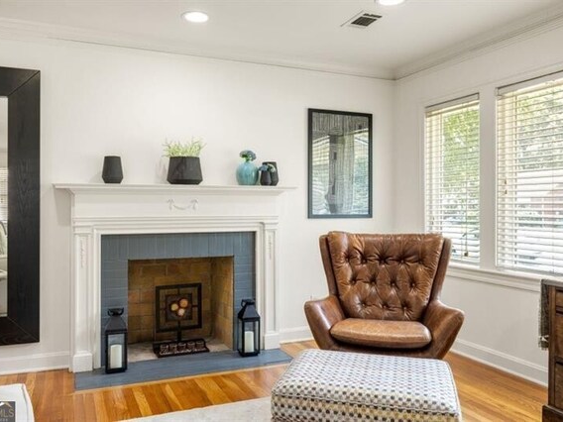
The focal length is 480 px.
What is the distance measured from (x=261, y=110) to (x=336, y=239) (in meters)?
1.48

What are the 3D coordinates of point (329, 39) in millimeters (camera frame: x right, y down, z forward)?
(381, -1364, 3795)

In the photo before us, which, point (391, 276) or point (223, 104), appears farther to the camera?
point (223, 104)

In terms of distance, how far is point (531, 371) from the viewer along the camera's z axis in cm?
334

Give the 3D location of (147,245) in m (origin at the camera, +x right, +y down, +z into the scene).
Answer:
(-1.04, 0.27, 3.69)

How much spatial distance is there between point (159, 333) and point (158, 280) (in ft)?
1.50

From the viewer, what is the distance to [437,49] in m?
4.05

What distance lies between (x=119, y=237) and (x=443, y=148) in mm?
2830

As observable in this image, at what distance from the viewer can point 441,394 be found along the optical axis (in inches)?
76.0

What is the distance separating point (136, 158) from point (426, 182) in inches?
100

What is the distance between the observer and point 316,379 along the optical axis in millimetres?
2049

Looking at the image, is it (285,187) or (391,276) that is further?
(285,187)

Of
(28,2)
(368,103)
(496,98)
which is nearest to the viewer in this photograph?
(28,2)

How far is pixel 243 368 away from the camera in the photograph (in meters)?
3.55

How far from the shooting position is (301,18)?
336 cm

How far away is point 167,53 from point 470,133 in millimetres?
2547

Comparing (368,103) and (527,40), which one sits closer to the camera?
(527,40)

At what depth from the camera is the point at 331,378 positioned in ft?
6.75

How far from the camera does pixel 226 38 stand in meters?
3.73

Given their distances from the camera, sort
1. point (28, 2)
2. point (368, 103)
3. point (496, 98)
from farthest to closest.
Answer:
point (368, 103) > point (496, 98) > point (28, 2)

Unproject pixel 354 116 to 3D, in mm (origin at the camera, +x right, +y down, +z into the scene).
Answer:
(690, -898, 4544)

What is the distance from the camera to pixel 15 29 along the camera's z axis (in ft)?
11.0

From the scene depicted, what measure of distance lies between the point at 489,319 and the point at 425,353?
4.12ft
